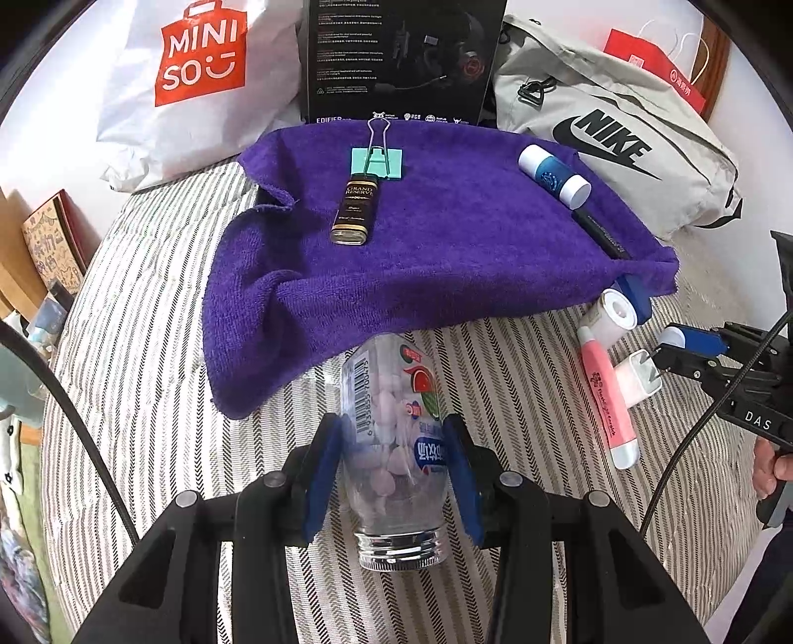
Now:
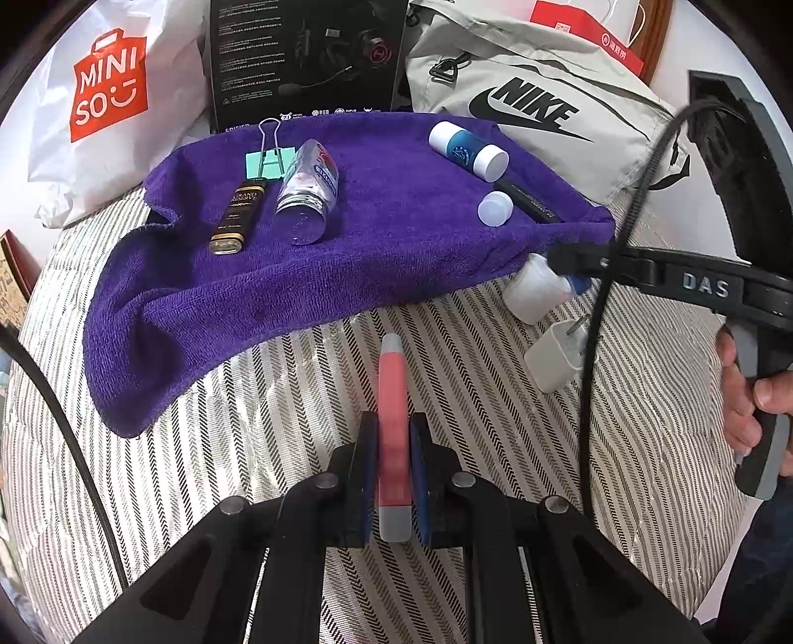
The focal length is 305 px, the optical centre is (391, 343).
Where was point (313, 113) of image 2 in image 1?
[406, 116]
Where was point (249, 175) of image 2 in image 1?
[354, 169]
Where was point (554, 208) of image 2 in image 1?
[625, 243]
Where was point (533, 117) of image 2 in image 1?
[611, 150]
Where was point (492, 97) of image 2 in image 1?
[575, 125]
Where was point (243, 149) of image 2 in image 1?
[346, 143]
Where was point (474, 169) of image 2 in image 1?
[560, 195]
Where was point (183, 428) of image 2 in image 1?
[296, 413]
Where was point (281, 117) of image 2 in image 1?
[375, 115]
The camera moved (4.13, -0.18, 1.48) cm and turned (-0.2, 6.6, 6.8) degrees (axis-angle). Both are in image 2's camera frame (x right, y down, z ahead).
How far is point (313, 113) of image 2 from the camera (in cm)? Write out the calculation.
In image 1: (406, 116)
Lens distortion: too large to triangulate
Depth by eye ≈ 26.8 cm
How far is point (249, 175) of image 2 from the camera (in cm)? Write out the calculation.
In image 1: (354, 169)
Lens distortion: too large to triangulate
Depth by eye ≈ 19.7 cm
